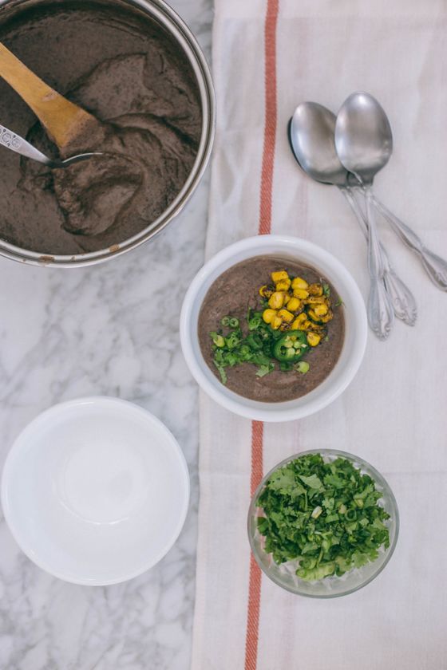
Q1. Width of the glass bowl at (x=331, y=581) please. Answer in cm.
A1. 10.6 cm

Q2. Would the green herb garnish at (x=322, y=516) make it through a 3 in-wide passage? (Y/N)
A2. N

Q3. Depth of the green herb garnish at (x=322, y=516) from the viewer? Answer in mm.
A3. 707 mm

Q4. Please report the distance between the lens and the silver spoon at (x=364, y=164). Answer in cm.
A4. 72.9 cm

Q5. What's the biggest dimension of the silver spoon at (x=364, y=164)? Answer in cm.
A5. 17.7 cm

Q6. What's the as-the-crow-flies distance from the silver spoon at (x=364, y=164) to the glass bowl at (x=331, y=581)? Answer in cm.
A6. 30.1 cm

